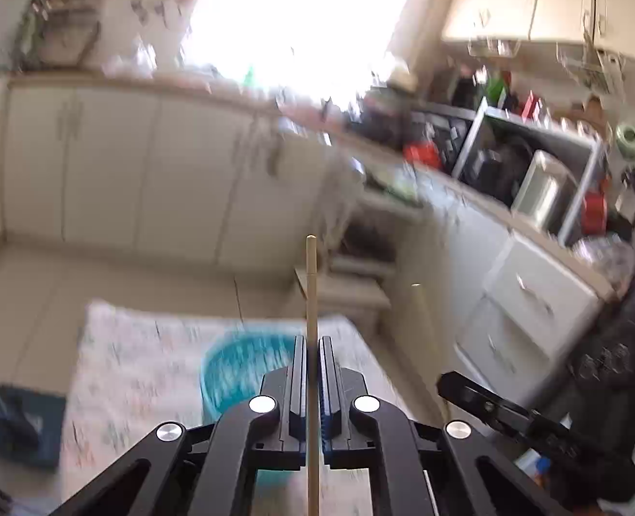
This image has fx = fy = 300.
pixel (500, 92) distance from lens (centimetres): 106.7
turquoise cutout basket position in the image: (247, 366)
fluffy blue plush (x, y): Not found
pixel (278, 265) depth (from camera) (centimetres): 136.7
